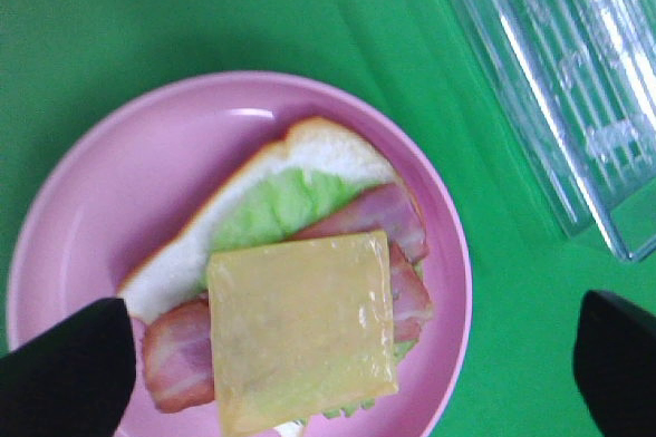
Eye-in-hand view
For the fingers to line up with the bacon at (176, 340), the hand should shift 7.5 cm to the left.
Compared with the fingertips, the cheese sits off to the side by 2.2 cm to the left.
The approach depth from the fingertips to the bacon at (176, 340) is about 9.9 cm.
The range from the camera to the cheese is 25.2 cm.
